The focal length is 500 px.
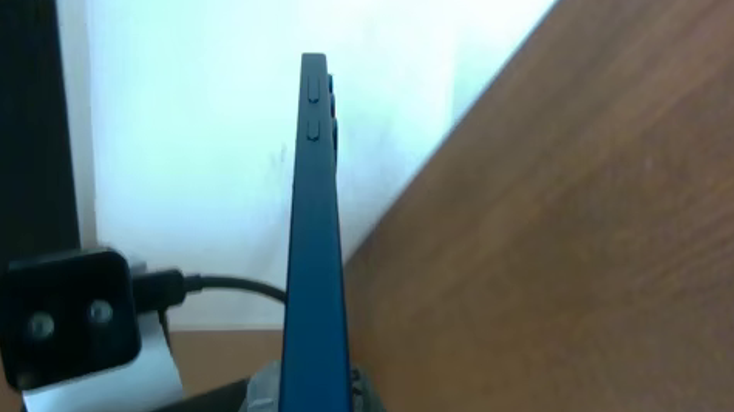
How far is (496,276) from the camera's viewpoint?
0.48 metres

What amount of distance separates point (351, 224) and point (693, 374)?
0.45m

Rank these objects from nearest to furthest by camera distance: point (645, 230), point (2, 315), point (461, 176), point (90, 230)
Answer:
point (2, 315) < point (645, 230) < point (461, 176) < point (90, 230)

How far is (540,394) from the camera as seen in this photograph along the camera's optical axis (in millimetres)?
418

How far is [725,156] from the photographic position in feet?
1.01

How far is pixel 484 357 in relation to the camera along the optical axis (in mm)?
482

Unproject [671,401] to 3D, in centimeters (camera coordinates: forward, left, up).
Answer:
(32.3, -18.6, -12.1)

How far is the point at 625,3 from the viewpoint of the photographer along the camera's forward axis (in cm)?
37.6

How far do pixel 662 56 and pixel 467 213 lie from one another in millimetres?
228

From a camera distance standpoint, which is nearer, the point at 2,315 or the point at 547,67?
the point at 2,315

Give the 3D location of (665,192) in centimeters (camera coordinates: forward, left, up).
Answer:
(33.8, -19.1, 0.9)

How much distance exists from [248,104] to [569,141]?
287 mm

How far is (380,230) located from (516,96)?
0.938 ft

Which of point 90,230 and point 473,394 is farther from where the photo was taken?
point 90,230

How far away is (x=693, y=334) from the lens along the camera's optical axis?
315 mm

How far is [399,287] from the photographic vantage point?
25.11 inches

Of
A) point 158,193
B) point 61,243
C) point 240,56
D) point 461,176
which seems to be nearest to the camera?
point 240,56

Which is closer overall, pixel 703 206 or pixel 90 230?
pixel 703 206

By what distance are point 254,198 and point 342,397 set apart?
1.853 ft

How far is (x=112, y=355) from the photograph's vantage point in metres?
0.17

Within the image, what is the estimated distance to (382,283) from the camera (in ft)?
2.22

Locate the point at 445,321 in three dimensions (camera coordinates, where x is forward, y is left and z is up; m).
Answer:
(0.543, -0.082, -0.123)

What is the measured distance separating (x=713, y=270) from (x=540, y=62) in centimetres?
22.1
